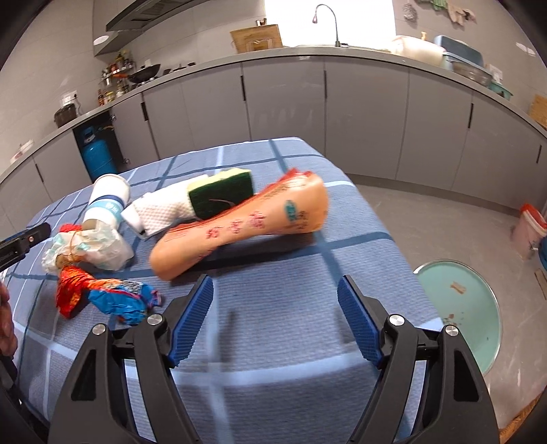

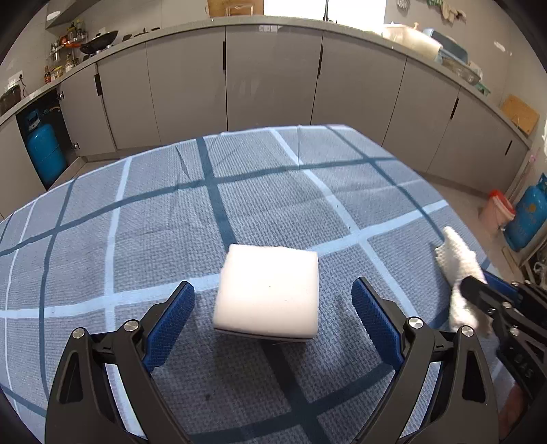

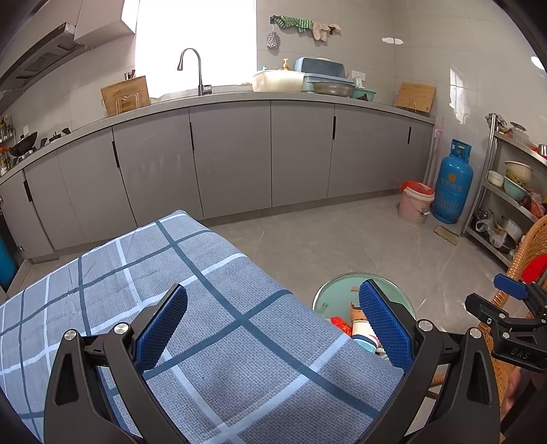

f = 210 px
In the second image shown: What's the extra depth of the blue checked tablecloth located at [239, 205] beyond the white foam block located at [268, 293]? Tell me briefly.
by 8.0 cm
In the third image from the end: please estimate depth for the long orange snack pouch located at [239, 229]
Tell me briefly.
Close to 15.5 cm.
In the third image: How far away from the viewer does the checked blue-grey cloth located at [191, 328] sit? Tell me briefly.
Its depth is about 22.8 cm.
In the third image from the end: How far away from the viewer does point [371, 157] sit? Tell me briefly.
101.7 cm or so.
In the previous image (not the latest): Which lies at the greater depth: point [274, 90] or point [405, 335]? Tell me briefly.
Point [274, 90] is deeper.
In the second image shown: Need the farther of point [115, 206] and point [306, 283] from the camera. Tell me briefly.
I'd go with point [115, 206].
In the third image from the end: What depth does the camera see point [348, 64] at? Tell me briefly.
The depth is 73.1 cm.
